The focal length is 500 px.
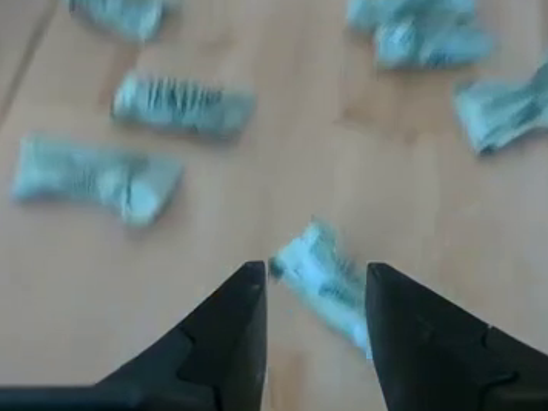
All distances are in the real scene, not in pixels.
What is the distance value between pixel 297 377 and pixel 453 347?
0.103 metres

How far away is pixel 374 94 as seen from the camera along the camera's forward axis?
0.210 m

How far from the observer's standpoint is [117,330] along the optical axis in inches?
6.53

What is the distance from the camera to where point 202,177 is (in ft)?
0.622

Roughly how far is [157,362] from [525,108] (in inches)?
7.53

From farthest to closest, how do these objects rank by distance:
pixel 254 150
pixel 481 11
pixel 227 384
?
pixel 481 11 → pixel 254 150 → pixel 227 384

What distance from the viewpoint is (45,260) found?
0.173 meters

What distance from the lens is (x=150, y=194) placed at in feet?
0.580

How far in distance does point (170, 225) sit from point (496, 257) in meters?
0.121

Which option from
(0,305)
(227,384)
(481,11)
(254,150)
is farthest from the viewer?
(481,11)

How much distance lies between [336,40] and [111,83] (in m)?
0.099

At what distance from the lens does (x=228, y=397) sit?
63 mm

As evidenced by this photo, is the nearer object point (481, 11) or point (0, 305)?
point (0, 305)

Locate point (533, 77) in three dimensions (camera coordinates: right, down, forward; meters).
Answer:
(0.110, -0.054, 0.209)

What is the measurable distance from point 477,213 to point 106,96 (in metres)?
0.154

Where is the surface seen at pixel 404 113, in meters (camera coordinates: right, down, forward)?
(0.054, -0.039, 0.207)

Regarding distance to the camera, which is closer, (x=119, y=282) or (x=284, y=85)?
(x=119, y=282)

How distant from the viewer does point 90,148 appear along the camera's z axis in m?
0.185

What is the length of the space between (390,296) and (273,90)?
0.448ft

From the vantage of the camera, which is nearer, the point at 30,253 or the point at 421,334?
the point at 421,334

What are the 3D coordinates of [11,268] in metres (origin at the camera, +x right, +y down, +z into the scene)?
(-0.091, 0.022, 0.171)

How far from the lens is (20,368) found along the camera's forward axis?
159mm

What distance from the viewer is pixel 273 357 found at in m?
0.166
